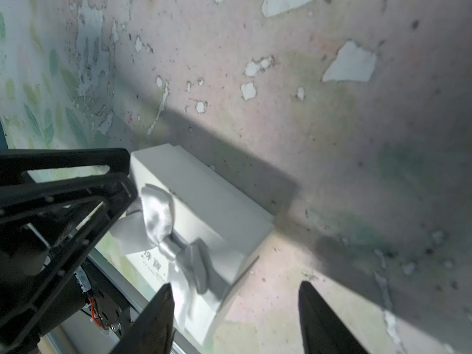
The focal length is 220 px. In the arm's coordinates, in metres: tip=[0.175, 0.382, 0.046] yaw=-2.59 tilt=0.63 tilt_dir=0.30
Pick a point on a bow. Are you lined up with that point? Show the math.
Bow: pixel (142, 231)
Where the gripper would land if lowered straight down: (235, 288)
Error right in the picture ~ -0.064 m
Error up in the picture ~ 0.003 m
Picture right, in the arm's axes = (cos(yaw), sin(yaw)) = (cos(-2.59), sin(-2.59)) = (-0.852, -0.524)
Picture up, in the arm's axes = (-sin(yaw), cos(yaw)) = (0.524, -0.852)
Move = error right * picture right + error up * picture up = -0.064 * (-0.852, -0.524) + 0.003 * (0.524, -0.852) = (0.056, 0.031) m
New position = tip + move = (0.175, 0.382) + (0.056, 0.031) = (0.231, 0.413) m
Length of the move = sqrt(0.056**2 + 0.031**2) = 0.064 m
Lined up (within 0.02 m)? 0.064 >= 0.02, so no
